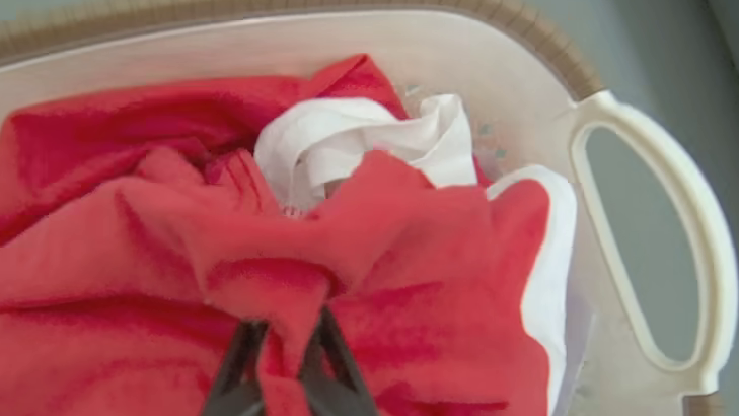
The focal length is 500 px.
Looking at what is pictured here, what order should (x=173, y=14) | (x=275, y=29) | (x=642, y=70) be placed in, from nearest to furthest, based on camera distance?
(x=173, y=14)
(x=275, y=29)
(x=642, y=70)

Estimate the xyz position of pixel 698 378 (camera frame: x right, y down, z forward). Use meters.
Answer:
(0.111, 0.058, 0.180)

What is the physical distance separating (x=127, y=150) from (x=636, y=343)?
8.17 inches

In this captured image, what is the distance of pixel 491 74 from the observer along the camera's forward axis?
22.2 centimetres

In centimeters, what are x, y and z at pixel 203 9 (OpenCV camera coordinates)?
(-5.9, -7.1, 17.8)

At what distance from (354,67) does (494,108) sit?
0.203 ft

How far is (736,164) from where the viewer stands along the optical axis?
0.448 metres

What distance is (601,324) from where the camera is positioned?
210 mm

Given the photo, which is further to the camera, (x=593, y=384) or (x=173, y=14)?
(x=593, y=384)

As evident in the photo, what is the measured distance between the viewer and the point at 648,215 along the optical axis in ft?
1.379

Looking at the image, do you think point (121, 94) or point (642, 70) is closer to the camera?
point (121, 94)

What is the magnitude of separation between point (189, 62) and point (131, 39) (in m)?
0.024

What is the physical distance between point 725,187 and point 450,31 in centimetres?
34.6

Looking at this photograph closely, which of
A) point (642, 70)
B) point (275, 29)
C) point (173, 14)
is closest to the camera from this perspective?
point (173, 14)

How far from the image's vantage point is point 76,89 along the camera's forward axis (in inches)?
6.96

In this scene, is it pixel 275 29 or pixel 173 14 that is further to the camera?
pixel 275 29

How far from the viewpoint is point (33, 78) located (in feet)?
0.539

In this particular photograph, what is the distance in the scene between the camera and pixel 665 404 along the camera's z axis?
18.8 centimetres

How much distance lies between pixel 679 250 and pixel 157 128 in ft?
1.299

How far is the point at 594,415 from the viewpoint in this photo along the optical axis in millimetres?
206

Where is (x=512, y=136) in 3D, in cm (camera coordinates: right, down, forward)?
(5.9, -2.9, 22.8)

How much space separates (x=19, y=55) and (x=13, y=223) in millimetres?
58

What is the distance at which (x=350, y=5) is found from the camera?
0.203 meters
